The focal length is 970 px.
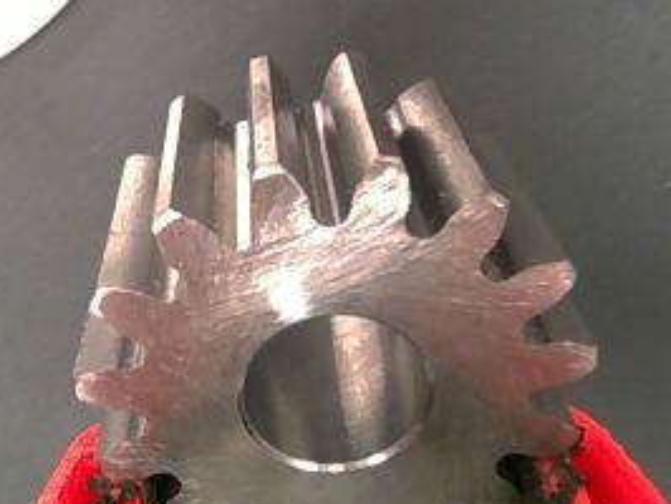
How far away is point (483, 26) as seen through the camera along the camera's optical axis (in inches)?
6.73

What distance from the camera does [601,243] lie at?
196mm

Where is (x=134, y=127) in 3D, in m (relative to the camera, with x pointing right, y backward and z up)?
(-0.038, -0.178, 0.023)

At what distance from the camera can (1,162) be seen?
0.181 m

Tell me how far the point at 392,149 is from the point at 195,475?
0.032m

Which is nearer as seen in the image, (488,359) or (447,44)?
(488,359)

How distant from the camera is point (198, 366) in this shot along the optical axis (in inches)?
3.00

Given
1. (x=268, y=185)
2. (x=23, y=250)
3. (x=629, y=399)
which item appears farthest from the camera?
(x=629, y=399)

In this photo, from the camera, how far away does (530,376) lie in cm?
7.9

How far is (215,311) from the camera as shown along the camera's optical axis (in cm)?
7.4

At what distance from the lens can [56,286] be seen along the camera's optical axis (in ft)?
0.646

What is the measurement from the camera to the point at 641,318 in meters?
0.206

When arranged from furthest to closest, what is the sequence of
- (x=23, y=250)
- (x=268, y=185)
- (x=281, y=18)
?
(x=23, y=250) → (x=281, y=18) → (x=268, y=185)

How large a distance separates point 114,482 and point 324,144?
33mm

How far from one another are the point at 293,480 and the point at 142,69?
0.107 m

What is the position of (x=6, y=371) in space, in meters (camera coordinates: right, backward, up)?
(-0.072, -0.208, -0.026)

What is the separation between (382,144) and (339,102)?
0.012 meters

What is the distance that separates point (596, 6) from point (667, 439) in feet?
0.335

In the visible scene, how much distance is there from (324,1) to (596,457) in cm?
10.6

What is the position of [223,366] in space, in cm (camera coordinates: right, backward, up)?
(-0.9, -7.7, -0.9)

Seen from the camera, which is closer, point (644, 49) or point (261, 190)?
point (261, 190)

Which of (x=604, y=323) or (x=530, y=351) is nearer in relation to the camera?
(x=530, y=351)

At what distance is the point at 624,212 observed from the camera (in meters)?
0.193
